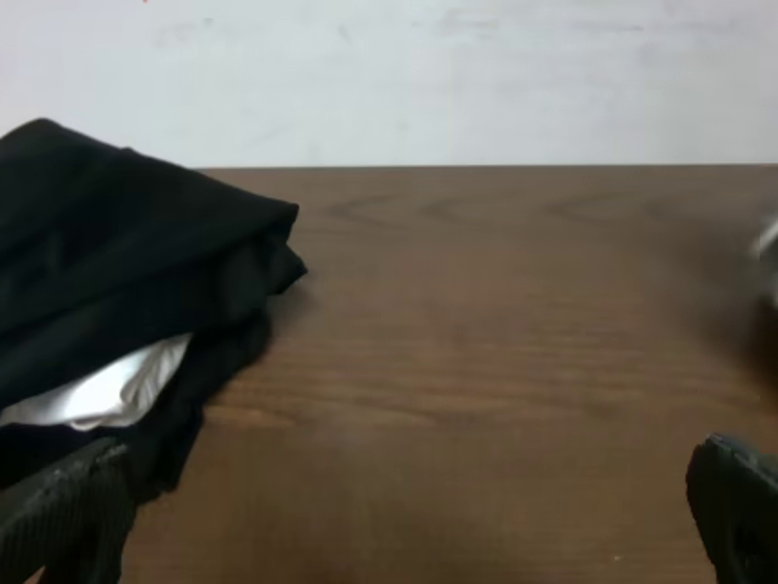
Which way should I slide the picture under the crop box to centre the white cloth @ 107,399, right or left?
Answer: right
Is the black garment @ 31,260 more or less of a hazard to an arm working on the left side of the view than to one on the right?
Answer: more
